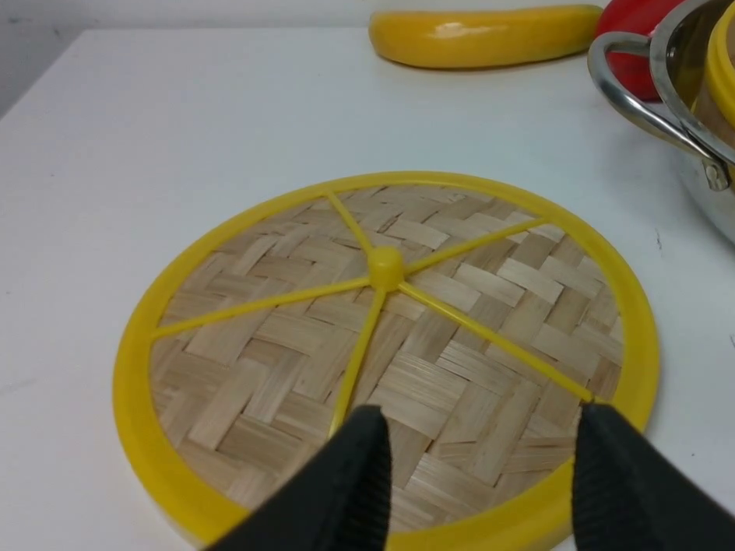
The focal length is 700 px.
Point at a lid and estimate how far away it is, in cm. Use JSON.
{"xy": [413, 293], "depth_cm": 28.1}
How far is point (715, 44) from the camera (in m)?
0.34
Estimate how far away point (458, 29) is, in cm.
46.6
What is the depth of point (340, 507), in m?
0.08
